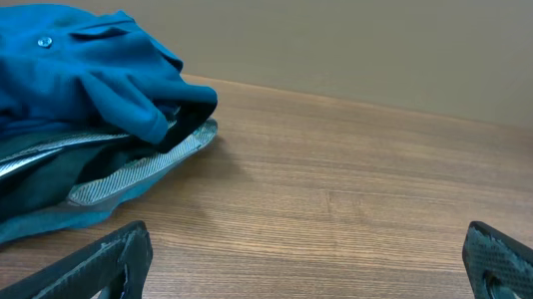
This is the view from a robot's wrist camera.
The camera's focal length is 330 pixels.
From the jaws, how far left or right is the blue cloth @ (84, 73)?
Left 16.5 cm
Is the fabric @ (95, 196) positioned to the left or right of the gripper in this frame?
Left
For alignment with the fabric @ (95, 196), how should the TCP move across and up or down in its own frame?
Left 16.4 cm, down 8.7 cm
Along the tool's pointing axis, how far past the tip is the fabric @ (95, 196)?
~12.5 cm
